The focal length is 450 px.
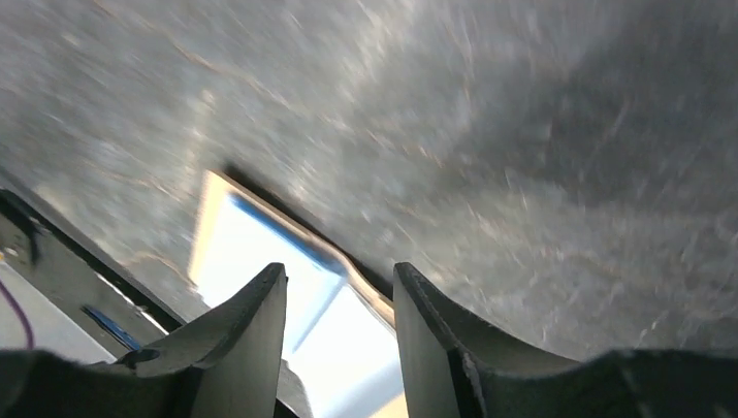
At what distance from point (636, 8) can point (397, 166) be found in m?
0.087

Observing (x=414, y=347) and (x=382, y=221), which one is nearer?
(x=414, y=347)

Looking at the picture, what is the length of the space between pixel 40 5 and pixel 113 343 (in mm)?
296

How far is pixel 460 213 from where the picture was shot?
171 mm

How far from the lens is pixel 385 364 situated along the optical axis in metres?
0.217

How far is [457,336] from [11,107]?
33.1 centimetres

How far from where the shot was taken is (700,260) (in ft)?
0.467

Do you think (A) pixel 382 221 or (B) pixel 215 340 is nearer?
(B) pixel 215 340

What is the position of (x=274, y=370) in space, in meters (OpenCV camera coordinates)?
(-0.025, 0.042, 0.114)

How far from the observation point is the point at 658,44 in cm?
12.0

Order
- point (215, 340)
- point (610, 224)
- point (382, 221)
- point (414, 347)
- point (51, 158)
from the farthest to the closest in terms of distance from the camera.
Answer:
point (51, 158)
point (382, 221)
point (610, 224)
point (414, 347)
point (215, 340)

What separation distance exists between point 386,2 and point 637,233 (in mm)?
109

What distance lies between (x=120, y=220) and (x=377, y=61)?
0.731 feet

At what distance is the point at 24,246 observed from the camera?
363 millimetres

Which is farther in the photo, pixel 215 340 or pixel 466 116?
pixel 466 116

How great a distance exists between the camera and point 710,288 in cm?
14.5

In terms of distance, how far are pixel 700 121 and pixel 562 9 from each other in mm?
48

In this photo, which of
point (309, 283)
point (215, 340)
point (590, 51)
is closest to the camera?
point (215, 340)

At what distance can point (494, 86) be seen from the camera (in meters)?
0.143

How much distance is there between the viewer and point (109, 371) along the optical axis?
0.128 feet

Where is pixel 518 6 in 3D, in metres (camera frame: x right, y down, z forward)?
(0.042, -0.057, 0.129)

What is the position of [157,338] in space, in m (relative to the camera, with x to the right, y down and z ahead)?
(-0.175, 0.107, 0.355)

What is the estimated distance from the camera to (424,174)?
16.9 cm
